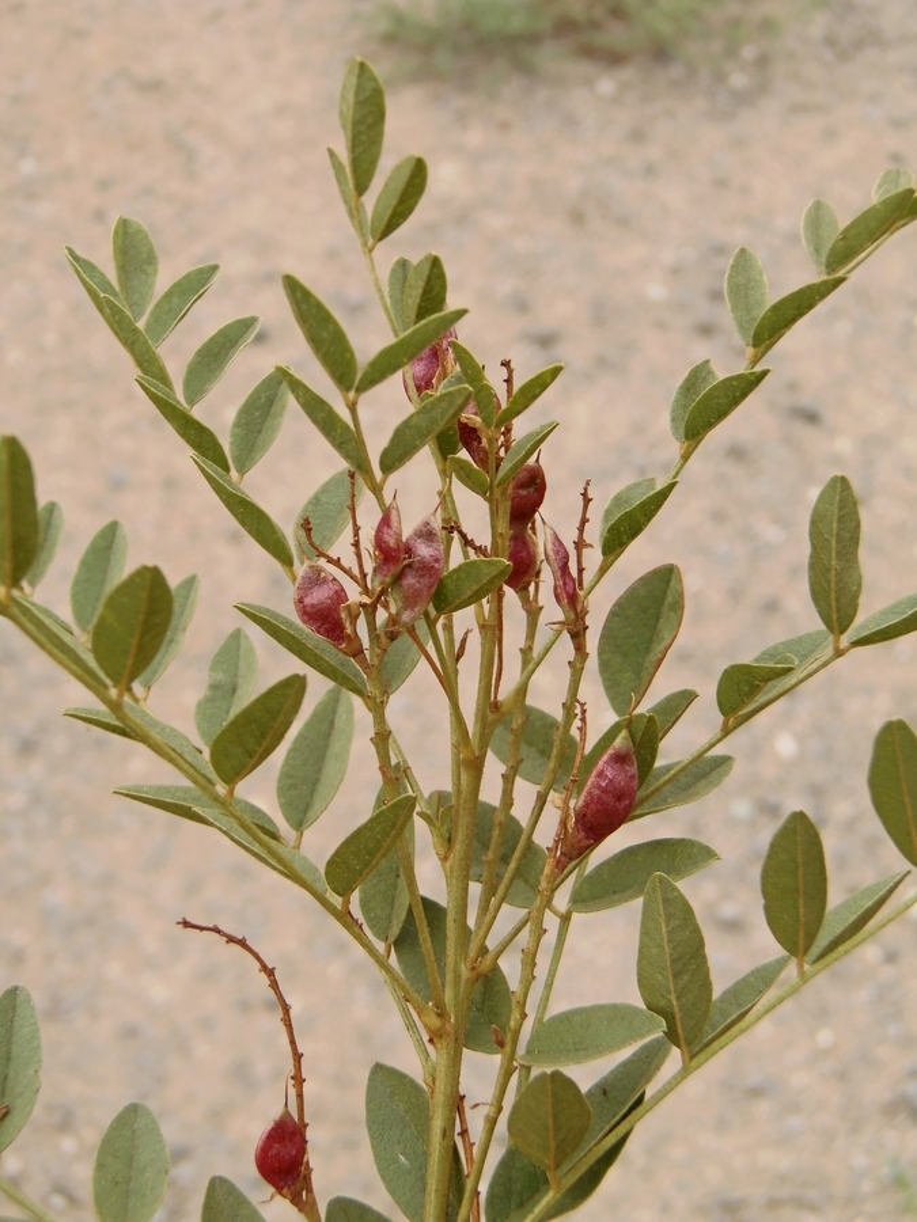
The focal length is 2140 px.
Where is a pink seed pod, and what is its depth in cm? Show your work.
Location: (603, 800)
Opposite edges: (563, 869), (632, 742)
Span in pixels = √((632 - 563)² + (869 - 742)²) = 145 px
True span ≈ 2.0 cm
Depth = focal length · true span / span in pixels = 2140 · 2.0 / 145 = 29.5 cm
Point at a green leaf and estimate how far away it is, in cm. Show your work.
Location: (673, 963)
Opposite edges: (659, 875), (686, 1058)
Span in pixels = √((686 - 659)² + (1058 - 875)²) = 185 px
True span ≈ 2.5 cm
Depth = focal length · true span / span in pixels = 2140 · 2.5 / 185 = 28.9 cm
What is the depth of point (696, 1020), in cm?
29.5
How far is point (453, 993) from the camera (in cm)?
30.3
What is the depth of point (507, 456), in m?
0.29
